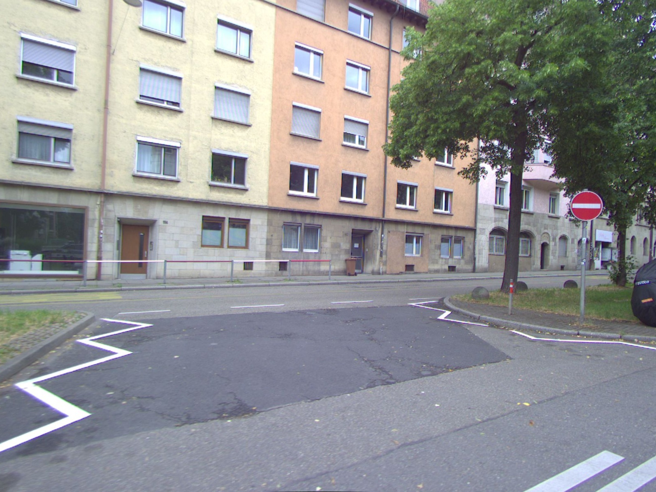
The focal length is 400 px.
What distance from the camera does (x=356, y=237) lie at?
2300 centimetres

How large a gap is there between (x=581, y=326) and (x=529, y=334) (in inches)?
54.7

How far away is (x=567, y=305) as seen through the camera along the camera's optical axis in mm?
10010

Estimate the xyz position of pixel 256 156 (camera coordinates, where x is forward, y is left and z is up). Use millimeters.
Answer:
(19174, 3425, 4086)

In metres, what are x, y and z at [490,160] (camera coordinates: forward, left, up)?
(10.50, -4.21, 2.12)

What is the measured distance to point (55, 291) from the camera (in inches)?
492

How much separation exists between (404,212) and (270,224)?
876cm

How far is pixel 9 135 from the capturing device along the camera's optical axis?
14169 mm

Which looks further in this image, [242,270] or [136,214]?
[242,270]

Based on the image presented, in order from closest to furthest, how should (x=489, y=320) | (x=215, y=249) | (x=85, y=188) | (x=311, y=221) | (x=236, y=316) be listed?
(x=236, y=316), (x=489, y=320), (x=85, y=188), (x=215, y=249), (x=311, y=221)

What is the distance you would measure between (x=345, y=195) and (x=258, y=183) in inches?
206

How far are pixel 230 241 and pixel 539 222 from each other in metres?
24.9

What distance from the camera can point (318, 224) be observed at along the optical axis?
21096mm

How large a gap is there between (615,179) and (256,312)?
13.7m

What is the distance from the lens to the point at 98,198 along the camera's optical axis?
1554 centimetres

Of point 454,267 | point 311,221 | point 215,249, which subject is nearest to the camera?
point 215,249

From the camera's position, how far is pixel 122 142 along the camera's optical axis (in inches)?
635

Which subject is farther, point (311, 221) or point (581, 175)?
point (311, 221)

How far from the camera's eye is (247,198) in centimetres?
1896

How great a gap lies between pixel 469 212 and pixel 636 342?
21153 millimetres

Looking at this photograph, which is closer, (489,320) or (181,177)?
(489,320)

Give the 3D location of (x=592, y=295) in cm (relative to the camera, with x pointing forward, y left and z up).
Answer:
(1208, -783, -141)

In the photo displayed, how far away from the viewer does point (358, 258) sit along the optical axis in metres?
23.2
